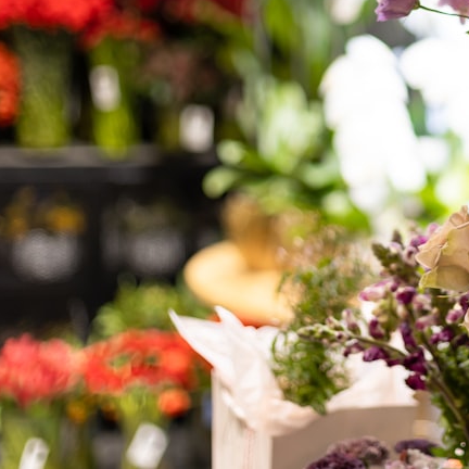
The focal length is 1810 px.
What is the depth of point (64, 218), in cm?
420.2
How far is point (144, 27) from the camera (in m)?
4.254
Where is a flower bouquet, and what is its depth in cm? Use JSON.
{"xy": [42, 41], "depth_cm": 422.9}
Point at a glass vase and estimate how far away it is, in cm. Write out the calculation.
Location: (42, 88)
Edges: (41, 32), (45, 148)
Apparent size = √((45 - 41)² + (148 - 32)²) = 116 px
True size ≈ 27.2 cm
Depth = focal length · true size / apparent size = 1810 · 27.2 / 116 = 424.4 cm
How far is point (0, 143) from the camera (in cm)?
432.6
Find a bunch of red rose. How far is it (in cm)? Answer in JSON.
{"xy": [41, 2], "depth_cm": 414.4}
